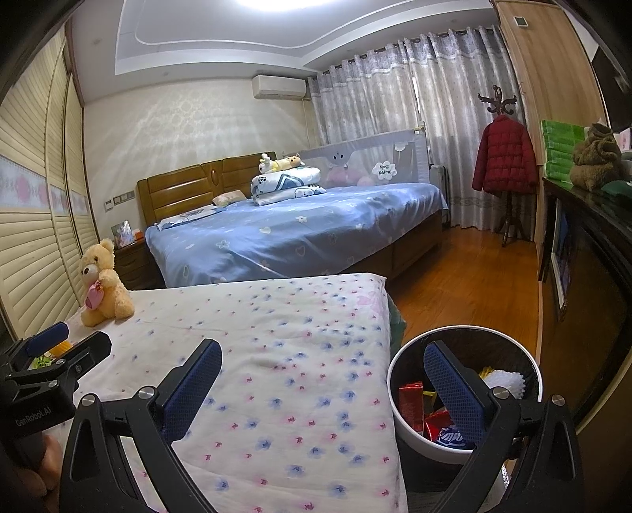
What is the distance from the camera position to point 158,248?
113.5cm

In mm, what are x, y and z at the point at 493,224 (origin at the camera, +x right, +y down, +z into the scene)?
(1738, -469, 1971)

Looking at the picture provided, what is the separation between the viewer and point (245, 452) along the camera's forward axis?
170mm

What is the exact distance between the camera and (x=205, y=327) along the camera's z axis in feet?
1.249

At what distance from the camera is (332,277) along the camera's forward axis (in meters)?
0.480

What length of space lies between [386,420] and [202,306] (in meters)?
0.411

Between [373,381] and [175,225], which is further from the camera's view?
[175,225]

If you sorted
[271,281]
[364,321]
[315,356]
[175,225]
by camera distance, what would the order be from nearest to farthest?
[315,356] < [364,321] < [271,281] < [175,225]

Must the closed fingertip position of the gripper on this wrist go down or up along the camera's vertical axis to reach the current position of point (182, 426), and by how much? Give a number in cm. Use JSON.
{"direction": "down", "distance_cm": 1.8}

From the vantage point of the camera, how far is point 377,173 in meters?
1.998

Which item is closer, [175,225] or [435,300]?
[435,300]

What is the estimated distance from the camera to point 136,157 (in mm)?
1768

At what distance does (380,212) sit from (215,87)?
2.689 meters

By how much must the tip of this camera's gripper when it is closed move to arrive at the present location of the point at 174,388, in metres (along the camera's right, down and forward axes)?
(-0.051, 0.004, -0.063)

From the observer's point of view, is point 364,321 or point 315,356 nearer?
point 315,356

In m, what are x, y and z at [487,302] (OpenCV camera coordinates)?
(0.876, 0.162, 1.060)

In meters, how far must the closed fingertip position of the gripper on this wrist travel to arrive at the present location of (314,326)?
0.215

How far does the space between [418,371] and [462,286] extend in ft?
3.808

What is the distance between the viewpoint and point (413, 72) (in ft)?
5.949

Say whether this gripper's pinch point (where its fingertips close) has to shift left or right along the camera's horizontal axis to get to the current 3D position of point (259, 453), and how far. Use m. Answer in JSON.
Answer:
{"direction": "left", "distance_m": 0.056}

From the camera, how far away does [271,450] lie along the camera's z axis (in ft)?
0.563

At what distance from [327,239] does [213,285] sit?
461mm

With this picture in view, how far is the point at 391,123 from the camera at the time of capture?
2.331 m

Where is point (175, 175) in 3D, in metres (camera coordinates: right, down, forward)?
(-1.520, -1.005, 2.092)

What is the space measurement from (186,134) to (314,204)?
201.2 centimetres

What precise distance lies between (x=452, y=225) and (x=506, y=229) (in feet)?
2.289

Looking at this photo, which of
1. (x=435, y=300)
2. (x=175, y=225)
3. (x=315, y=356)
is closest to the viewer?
(x=315, y=356)
